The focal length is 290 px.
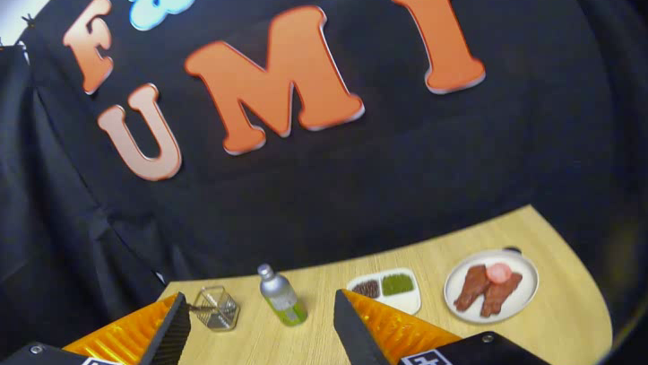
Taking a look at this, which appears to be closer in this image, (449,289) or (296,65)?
(449,289)

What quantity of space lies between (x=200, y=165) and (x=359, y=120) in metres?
0.459

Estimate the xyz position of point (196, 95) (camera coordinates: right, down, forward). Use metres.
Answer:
(-0.316, -0.258, 0.668)

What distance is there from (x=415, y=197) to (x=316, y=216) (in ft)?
0.891

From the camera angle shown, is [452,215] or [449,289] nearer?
[449,289]

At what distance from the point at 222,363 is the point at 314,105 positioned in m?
0.698

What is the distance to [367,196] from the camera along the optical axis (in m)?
0.752

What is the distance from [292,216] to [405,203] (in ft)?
1.022

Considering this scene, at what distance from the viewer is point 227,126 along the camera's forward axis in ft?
2.294

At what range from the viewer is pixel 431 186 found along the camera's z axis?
0.716 m

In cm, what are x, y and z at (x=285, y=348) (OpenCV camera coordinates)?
(-6.0, 39.8, 52.2)

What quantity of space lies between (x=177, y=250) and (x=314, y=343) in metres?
0.791

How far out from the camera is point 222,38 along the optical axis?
58.6cm

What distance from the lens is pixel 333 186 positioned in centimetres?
75.0

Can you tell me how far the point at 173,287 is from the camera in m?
0.841

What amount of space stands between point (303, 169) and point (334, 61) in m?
0.313

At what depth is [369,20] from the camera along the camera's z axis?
1.784 feet

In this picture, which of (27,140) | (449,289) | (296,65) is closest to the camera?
(449,289)

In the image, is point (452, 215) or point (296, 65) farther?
point (452, 215)

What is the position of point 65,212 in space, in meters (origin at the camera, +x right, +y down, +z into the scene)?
(-0.978, 0.146, 0.806)

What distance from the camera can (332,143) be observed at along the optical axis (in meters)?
0.696

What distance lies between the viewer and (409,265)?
666 mm

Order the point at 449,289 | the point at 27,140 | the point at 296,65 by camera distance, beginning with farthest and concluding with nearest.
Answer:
the point at 27,140
the point at 296,65
the point at 449,289
